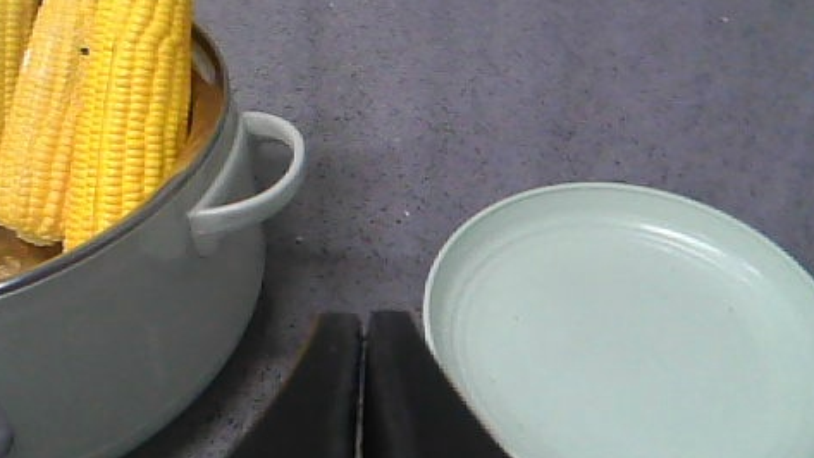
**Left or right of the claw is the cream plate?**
right

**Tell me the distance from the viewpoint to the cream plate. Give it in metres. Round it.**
about 0.42 metres

